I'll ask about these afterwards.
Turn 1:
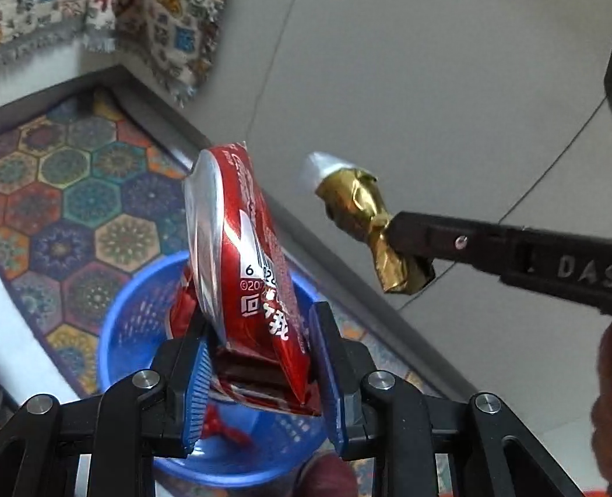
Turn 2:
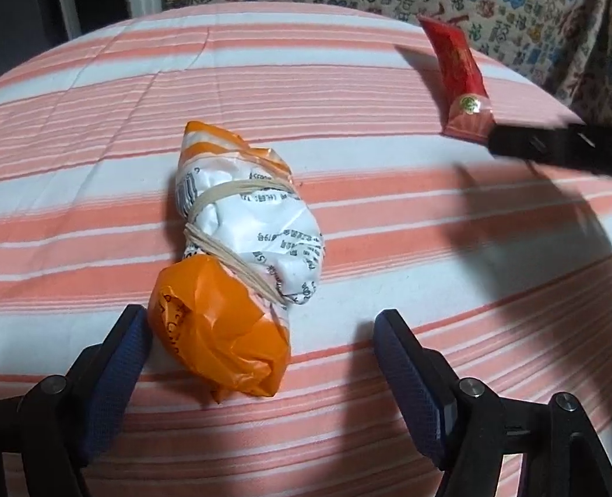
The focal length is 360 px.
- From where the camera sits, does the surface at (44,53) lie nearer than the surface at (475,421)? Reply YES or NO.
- NO
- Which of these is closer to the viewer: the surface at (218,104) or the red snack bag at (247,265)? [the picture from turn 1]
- the red snack bag at (247,265)
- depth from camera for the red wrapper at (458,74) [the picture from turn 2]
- 21.0 centimeters
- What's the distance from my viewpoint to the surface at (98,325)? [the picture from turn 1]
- 51.8 centimeters
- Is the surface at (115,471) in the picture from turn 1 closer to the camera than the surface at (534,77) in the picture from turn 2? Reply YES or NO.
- YES
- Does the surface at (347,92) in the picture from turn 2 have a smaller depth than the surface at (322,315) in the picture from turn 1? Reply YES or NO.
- NO
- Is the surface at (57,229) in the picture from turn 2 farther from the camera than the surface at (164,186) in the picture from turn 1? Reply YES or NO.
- NO
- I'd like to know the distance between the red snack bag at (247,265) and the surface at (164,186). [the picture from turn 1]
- 72.4 centimeters
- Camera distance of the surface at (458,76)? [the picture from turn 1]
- 37.9 centimeters
